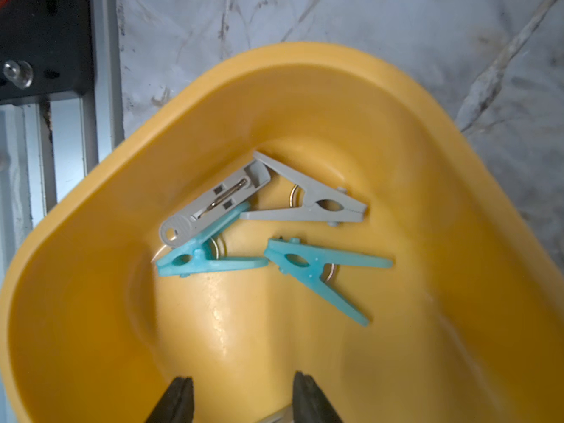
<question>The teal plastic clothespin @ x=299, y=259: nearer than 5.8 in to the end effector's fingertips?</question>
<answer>Yes</answer>
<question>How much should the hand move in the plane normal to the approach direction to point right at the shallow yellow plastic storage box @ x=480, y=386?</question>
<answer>4.2 in right; 1.2 in down</answer>
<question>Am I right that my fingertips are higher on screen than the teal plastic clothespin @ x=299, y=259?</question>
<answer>No</answer>
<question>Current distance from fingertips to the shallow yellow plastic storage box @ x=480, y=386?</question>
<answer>4.5 in</answer>
